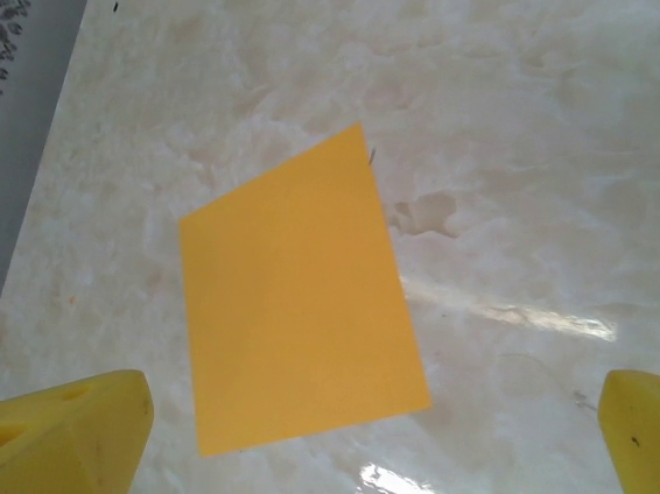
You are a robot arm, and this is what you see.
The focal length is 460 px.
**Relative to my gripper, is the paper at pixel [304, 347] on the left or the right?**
left

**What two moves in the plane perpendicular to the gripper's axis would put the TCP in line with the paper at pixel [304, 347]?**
4.5 centimetres to the left / 13.6 centimetres down

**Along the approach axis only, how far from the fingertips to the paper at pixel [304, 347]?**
16.8 centimetres

